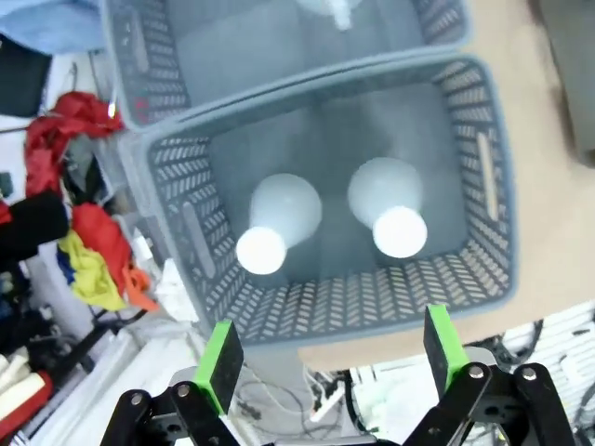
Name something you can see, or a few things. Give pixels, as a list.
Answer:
- grey mesh basket (372,292)

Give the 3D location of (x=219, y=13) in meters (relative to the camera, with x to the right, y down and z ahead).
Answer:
(-0.094, -0.252, 0.334)

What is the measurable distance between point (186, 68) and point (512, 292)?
16.76 inches

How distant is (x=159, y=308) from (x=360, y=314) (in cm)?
150.3

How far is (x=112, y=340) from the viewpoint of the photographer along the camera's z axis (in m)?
1.63

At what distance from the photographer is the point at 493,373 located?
88 mm

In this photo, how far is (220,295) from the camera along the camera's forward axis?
14.01 inches

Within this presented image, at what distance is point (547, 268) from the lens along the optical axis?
37.6 cm

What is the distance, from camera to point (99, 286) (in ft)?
4.17

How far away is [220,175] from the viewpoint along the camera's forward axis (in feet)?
1.30

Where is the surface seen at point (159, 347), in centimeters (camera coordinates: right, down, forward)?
(-72.4, 61.2, 156.7)

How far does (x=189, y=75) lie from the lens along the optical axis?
1.187ft

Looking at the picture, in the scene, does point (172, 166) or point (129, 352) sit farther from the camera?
point (129, 352)

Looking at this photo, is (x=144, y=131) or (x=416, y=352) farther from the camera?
(x=416, y=352)

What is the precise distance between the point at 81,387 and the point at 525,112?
183.8cm

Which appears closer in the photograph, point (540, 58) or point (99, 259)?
point (540, 58)

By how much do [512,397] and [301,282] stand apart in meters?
0.35

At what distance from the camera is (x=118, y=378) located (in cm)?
134.6
